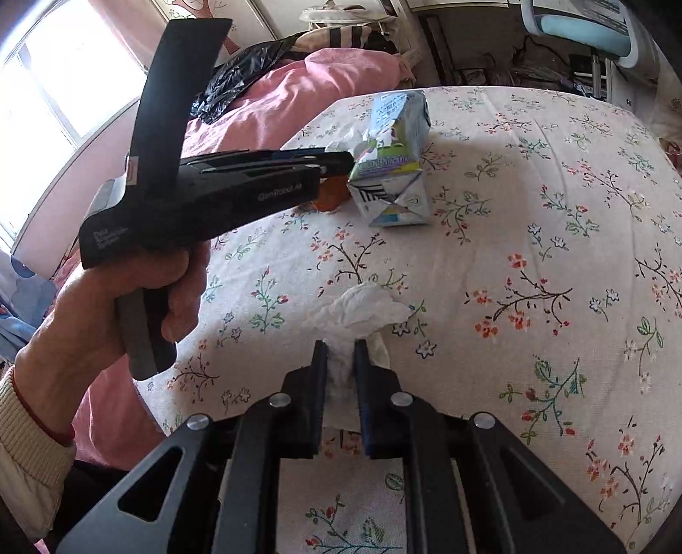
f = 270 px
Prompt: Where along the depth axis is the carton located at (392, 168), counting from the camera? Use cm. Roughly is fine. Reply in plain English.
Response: That's 13 cm.

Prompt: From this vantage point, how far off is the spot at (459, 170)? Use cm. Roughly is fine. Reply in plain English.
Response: The depth is 18 cm.

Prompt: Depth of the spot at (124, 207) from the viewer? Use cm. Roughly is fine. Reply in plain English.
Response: Looks like 7 cm.

